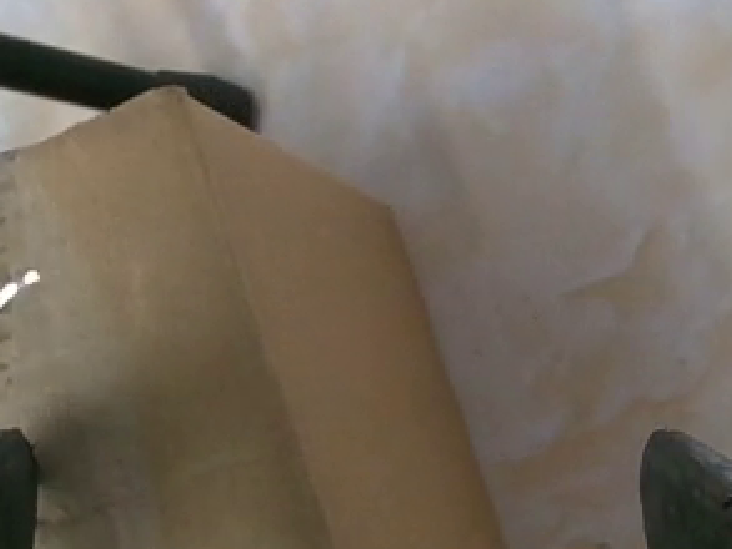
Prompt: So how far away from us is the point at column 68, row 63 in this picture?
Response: about 10.4 in

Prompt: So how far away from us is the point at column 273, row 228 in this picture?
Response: about 6.6 in

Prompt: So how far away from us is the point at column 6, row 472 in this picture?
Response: about 5.1 in

